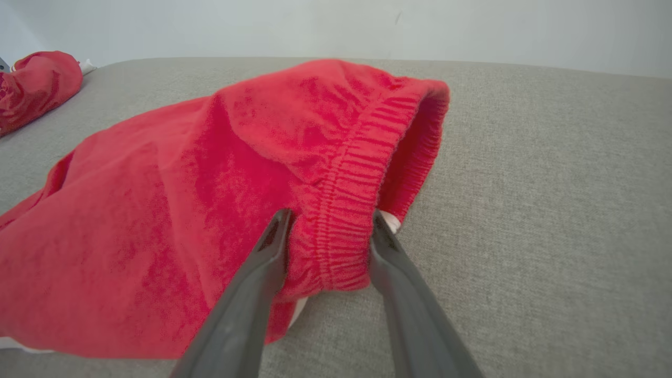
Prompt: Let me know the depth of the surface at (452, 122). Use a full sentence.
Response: The distance from the camera to the surface at (452, 122) is 180 millimetres.

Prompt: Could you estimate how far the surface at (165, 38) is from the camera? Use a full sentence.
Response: The picture puts the surface at (165, 38) at a depth of 573 millimetres.

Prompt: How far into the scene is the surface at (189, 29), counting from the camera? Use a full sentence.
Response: From the viewpoint of this photo, the surface at (189, 29) is 538 millimetres away.

